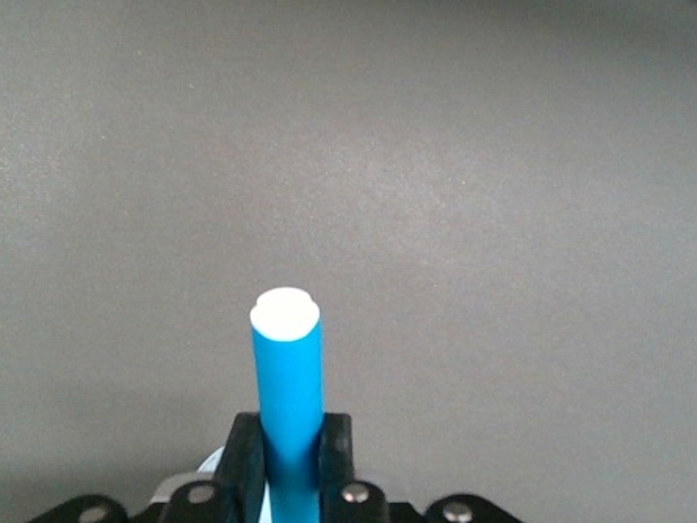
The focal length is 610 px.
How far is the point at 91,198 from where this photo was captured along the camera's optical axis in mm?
284

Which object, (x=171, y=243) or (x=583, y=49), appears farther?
(x=583, y=49)

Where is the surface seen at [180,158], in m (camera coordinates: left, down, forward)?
(0.083, -0.051, 0.293)

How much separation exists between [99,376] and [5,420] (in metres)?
0.04

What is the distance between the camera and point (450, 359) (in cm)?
30.7

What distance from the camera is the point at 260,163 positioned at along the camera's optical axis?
0.985 feet

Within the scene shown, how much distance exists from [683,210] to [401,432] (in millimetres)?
198

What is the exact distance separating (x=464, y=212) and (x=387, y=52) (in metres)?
0.09

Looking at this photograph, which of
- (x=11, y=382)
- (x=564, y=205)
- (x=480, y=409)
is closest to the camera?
(x=11, y=382)

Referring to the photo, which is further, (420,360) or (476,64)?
(476,64)

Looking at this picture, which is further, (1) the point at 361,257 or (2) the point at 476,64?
(2) the point at 476,64

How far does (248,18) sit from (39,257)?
0.519 ft

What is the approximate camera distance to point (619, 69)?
0.34 meters

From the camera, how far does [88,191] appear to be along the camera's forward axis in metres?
0.28

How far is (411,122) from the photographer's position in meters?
0.32

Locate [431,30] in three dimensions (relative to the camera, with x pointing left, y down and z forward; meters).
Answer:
(-0.044, -0.124, 0.325)

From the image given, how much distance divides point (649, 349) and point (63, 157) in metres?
0.31

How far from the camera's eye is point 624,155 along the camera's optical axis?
337 mm

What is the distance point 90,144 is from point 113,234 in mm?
46

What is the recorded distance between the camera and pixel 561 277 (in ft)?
1.06

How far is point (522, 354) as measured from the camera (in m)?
0.31

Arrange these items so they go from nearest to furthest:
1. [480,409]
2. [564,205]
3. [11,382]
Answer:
[11,382], [480,409], [564,205]

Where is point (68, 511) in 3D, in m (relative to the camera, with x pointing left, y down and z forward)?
(0.052, 0.047, 0.111)
